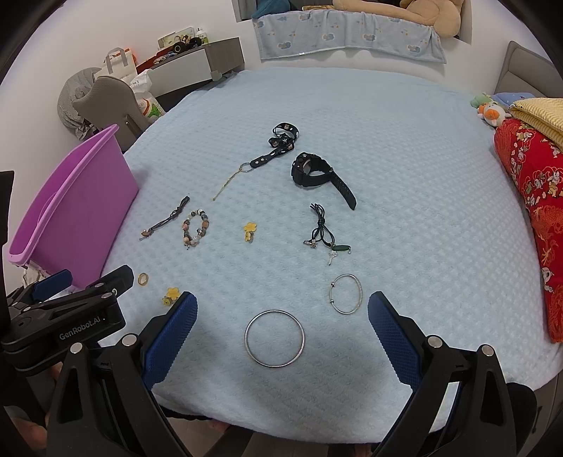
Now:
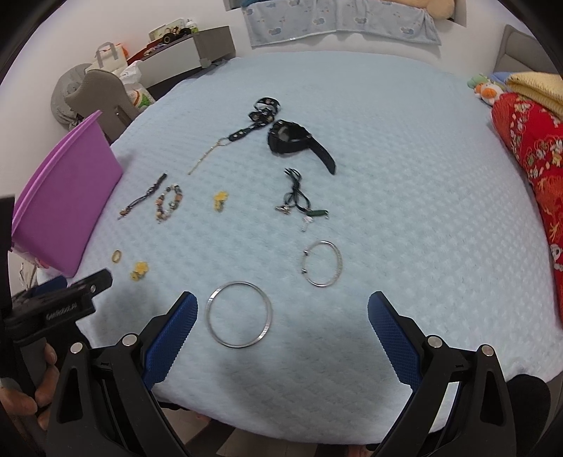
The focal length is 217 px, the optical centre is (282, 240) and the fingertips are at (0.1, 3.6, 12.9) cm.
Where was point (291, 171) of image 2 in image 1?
[316, 206]
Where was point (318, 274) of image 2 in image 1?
[343, 303]
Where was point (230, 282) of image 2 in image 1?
[266, 310]
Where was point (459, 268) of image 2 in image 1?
[457, 295]
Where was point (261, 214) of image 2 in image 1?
[290, 247]
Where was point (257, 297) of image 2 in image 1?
[291, 324]
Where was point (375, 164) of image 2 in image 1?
[389, 199]
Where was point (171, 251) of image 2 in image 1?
[203, 278]
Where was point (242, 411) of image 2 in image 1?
[278, 420]
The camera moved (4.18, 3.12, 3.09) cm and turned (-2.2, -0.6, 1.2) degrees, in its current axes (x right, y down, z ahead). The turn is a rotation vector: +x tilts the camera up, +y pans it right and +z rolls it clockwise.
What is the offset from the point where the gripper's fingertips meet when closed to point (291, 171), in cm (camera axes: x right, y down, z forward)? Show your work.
Same point in image 1: (316, 206)
Lens distortion: small
Corrected for the turn = (316, 206) rotated by (2.2, 0.6, -1.2) degrees = (318, 197)
Parallax in x = 318 - 291 = 27 px
Pixels from centre = 318 - 282 = 36 px
Depth = (focal length * move right - pixels from centre * move ahead) / parallax = (217 * 4.18 - 36 * 3.09) / 27 = (907.06 - 111.24) / 27 = 795.82 / 27 = 29.5 cm
Right of the camera ≈ 1.2 cm
Down from the camera ≈ -9.8 cm
From the fingertips = (right, down, depth) - fingertips = (1.2, -9.8, 29.5) - (0.1, 3.6, 12.9) = (1.1, -13.4, 16.6) cm
Between the fingers? no
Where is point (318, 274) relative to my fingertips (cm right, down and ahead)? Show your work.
Same point in image 1: (343, 303)
Lens distortion: too large to triangulate
Estimated depth ≈ 22.4 cm
Right of the camera = (x - centre x) * depth / focal length = (318 - 282) * 22.4 / 217 = 3.7 cm
Down from the camera = (y - centre y) * depth / focal length = (274 - 240) * 22.4 / 217 = 3.5 cm
From the fingertips = (right, down, depth) - fingertips = (3.7, 3.5, 22.4) - (0.1, 3.6, 12.9) = (3.6, -0.1, 9.5) cm
Between the fingers? no
